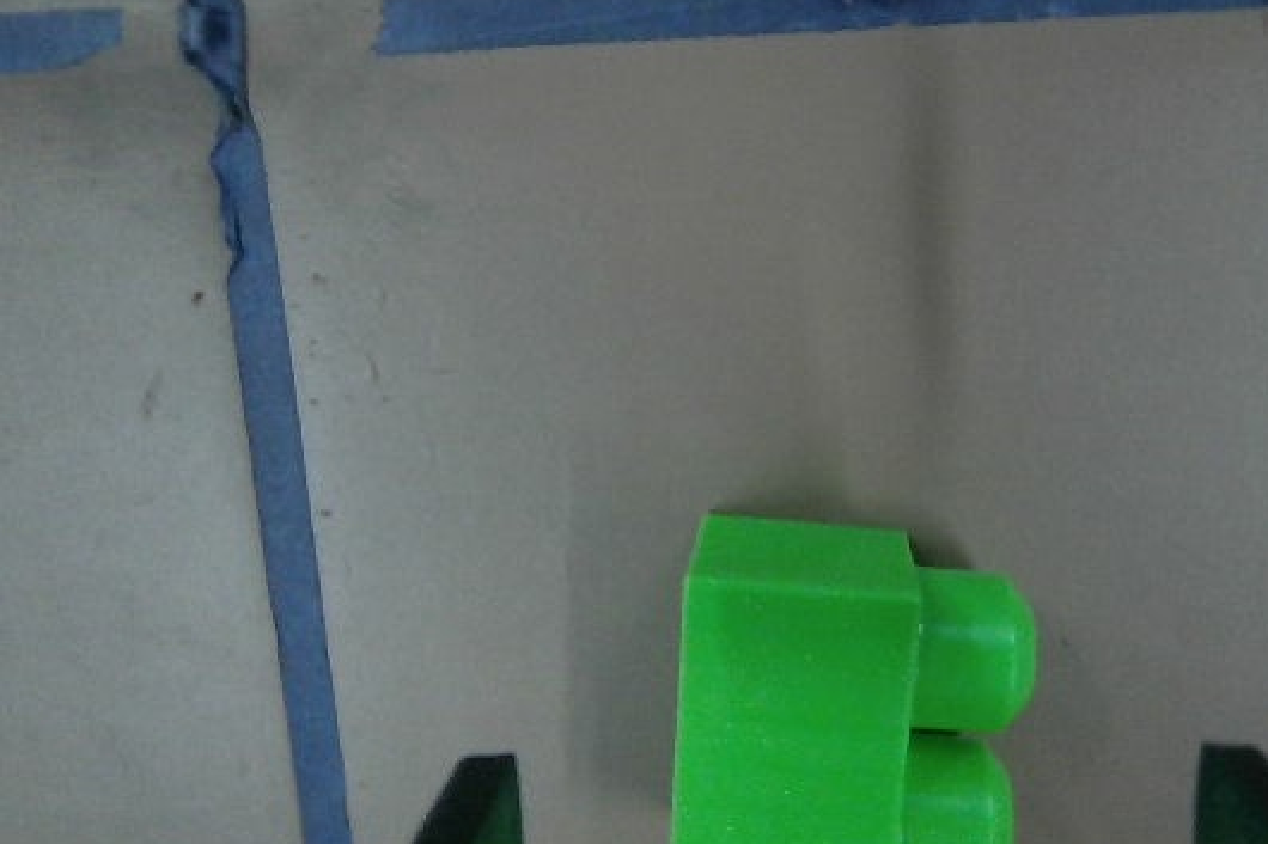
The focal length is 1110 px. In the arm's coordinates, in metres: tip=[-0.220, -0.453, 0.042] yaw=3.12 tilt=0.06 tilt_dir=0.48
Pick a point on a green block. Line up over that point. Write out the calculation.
Green block: at (824, 759)
Going straight down, the gripper lands at: (850, 723)
Offset right in the picture ≈ -0.005 m
Offset up in the picture ≈ -0.006 m
Picture right, in the arm's axes = (cos(yaw), sin(yaw)) = (cos(3.12), sin(3.12)) = (-1.000, 0.022)
Picture up, in the arm's axes = (-sin(yaw), cos(yaw)) = (-0.022, -1.000)
Move = offset right × picture right + offset up × picture up = -0.005 × (-1.000, 0.022) + (-0.006) × (-0.022, -1.000) = (0.005, 0.006) m
Goal = tip + move = (-0.220, -0.453) + (0.005, 0.006) = (-0.215, -0.447) m
Distance to move = √(0.005² + 0.006²) = 0.008 m
Lined up to begin with (within 0.02 m)? 0.008 < 0.02, so yes
